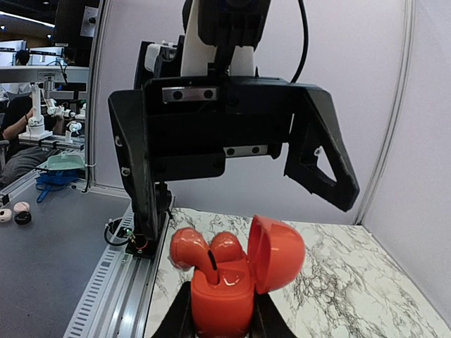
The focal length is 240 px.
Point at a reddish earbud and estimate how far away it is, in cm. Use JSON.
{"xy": [190, 250], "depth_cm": 7.8}
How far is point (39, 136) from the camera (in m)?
1.02
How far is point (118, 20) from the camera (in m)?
0.59
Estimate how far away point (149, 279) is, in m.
0.44
